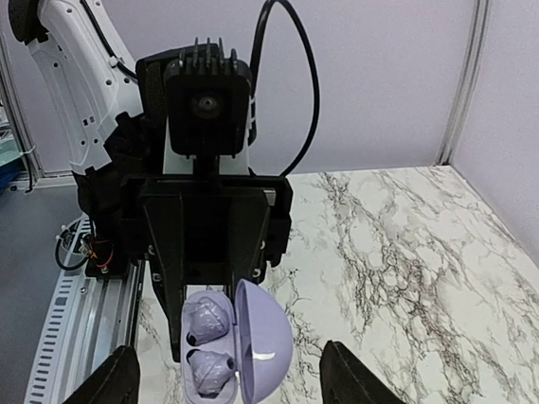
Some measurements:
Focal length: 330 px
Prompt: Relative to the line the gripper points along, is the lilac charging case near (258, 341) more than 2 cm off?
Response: no

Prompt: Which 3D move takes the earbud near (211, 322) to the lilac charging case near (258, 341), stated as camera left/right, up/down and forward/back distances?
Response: right by 1.6 cm, down by 0.2 cm, back by 1.2 cm

